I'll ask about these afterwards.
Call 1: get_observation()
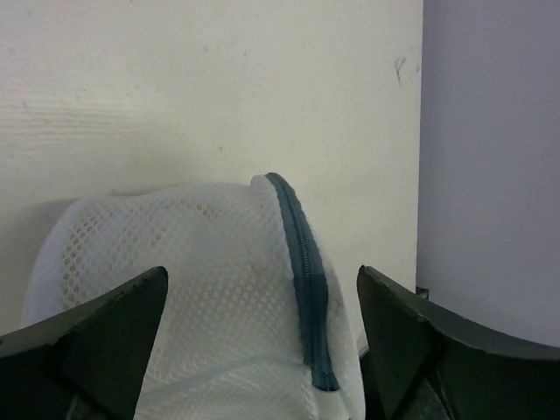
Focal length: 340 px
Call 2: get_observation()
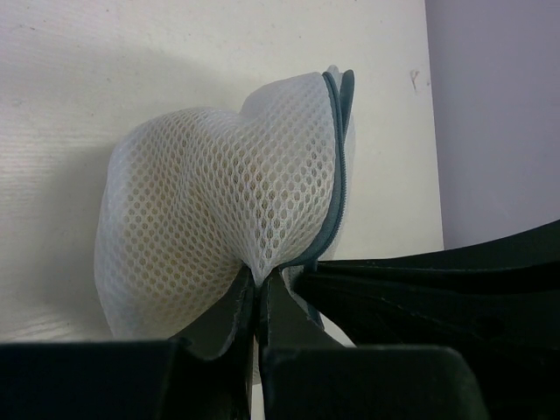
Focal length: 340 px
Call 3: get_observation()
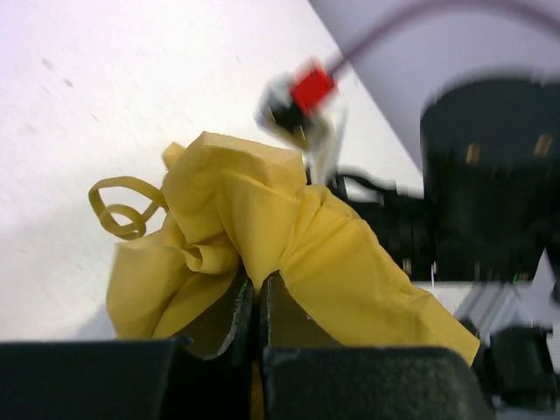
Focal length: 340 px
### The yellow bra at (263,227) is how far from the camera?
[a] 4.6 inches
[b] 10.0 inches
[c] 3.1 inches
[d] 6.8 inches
[a]

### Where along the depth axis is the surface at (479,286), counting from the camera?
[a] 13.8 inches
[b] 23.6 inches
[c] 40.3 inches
[b]

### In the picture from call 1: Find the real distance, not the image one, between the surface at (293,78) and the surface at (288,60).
0.7 inches

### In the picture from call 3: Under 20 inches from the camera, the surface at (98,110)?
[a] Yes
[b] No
[a]

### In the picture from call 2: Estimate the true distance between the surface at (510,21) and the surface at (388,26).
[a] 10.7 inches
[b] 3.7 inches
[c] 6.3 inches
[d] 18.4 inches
[a]

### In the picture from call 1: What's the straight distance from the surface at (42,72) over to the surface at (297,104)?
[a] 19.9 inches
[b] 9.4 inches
[b]

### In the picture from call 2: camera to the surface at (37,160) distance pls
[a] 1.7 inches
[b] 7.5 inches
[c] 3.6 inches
[b]

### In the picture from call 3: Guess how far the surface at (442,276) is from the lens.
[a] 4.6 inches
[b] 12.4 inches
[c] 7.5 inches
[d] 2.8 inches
[c]

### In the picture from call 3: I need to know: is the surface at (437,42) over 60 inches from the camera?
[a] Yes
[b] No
[b]

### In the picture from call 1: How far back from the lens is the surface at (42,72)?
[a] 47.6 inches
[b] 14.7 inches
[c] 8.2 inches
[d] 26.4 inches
[c]

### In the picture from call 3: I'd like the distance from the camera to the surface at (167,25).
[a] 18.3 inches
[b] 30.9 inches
[a]

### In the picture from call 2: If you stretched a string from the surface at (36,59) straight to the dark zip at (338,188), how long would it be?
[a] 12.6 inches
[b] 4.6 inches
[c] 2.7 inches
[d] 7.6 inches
[d]

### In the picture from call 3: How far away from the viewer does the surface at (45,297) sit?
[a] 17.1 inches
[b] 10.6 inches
[b]

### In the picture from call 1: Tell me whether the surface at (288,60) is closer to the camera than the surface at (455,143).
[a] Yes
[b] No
[a]

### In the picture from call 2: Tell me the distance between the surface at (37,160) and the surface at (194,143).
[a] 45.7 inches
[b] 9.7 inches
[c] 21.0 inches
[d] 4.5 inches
[d]

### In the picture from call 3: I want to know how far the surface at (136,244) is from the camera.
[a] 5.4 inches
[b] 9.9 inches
[a]

